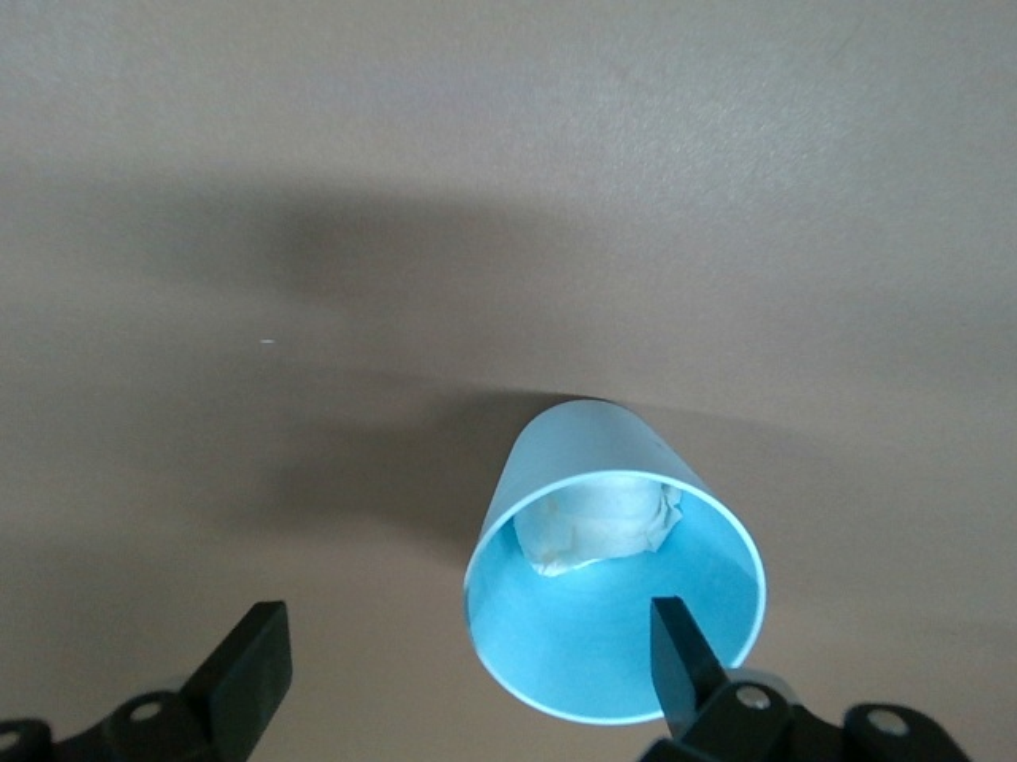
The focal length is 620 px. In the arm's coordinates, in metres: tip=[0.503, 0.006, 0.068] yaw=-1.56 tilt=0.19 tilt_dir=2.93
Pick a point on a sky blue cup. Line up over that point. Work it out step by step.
Sky blue cup: at (563, 638)
Where the gripper would land: (472, 604)
Error right in the picture: about 0.026 m
Error up in the picture: about -0.026 m
Picture right, in the arm's axes = (cos(yaw), sin(yaw)) = (cos(-1.56), sin(-1.56)) = (0.011, -1.000)
Picture up, in the arm's axes = (-sin(yaw), cos(yaw)) = (1.000, 0.011)
Move = error right * picture right + error up * picture up = 0.026 * (0.011, -1.000) + (-0.026) * (1.000, 0.011) = (-0.026, -0.026) m
Target = tip + move = (0.503, 0.006) + (-0.026, -0.026) = (0.477, -0.020) m
Length of the move = sqrt((-0.026)^2 + (-0.026)^2) = 0.037 m
Lined up before moving (within 0.02 m)? 0.037 >= 0.02, so no
